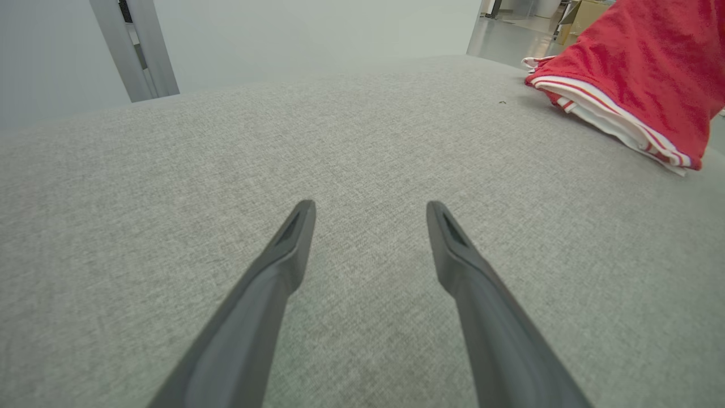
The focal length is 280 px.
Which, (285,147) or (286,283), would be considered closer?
(286,283)

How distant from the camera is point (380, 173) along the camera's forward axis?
6.83 inches

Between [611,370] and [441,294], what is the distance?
74 mm

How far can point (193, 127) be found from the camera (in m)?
0.19

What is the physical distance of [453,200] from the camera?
0.538 ft

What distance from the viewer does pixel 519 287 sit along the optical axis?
126 millimetres

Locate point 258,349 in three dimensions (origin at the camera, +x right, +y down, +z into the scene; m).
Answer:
(-0.024, 0.036, 0.063)

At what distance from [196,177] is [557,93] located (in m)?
0.35

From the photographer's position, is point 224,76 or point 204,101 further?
point 224,76

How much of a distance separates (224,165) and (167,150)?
42 mm

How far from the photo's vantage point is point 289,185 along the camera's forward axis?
0.510 feet

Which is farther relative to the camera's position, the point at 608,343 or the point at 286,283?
the point at 608,343

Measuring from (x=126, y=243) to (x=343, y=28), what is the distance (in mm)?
685

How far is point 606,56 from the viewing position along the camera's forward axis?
0.29 m

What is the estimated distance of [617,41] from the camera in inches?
11.30

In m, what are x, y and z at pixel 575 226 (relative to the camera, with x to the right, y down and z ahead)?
(0.129, 0.019, 0.164)

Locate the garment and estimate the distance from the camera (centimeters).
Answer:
(640, 74), 27.6 centimeters

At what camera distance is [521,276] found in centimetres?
13.1
